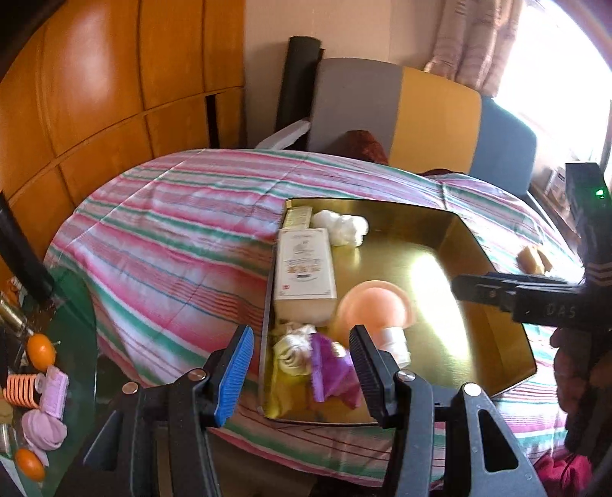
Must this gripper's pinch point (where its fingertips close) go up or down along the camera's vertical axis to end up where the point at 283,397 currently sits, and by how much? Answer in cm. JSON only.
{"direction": "down", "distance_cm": 8.0}

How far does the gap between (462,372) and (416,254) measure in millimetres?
181

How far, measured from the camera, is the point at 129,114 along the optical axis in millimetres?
521

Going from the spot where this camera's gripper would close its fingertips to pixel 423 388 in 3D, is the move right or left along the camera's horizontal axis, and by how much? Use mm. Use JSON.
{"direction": "right", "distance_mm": 42}

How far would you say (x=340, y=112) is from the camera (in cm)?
86.3

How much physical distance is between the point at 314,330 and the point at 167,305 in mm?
173

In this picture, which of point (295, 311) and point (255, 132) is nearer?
point (295, 311)

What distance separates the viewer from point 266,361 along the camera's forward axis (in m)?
0.158

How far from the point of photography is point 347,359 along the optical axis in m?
0.168

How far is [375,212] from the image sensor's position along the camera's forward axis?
12.82 inches

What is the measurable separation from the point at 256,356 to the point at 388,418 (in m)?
0.167

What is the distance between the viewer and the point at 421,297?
0.262 metres

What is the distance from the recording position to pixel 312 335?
0.185m

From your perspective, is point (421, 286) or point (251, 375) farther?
point (421, 286)

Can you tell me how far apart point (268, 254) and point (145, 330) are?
0.599 feet

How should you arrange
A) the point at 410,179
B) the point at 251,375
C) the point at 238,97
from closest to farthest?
1. the point at 251,375
2. the point at 410,179
3. the point at 238,97

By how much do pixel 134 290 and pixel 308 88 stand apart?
1.110m

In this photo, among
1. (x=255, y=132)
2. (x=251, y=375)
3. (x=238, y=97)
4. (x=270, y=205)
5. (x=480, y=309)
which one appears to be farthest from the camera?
(x=255, y=132)

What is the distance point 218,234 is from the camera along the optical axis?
33.3 cm

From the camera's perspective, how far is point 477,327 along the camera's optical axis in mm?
228

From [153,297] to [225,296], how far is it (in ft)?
0.322

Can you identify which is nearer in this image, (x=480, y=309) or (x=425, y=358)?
(x=425, y=358)

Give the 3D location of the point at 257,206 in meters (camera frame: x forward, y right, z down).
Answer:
(0.388, -0.074, -0.103)

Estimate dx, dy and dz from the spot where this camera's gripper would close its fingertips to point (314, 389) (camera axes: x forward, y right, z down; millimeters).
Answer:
(22, 10, 54)

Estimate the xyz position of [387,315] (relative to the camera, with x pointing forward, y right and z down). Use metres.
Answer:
(0.200, 0.079, 0.045)

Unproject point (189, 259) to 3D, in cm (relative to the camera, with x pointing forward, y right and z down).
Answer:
(29.7, -15.2, -0.9)

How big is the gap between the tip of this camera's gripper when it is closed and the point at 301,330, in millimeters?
73
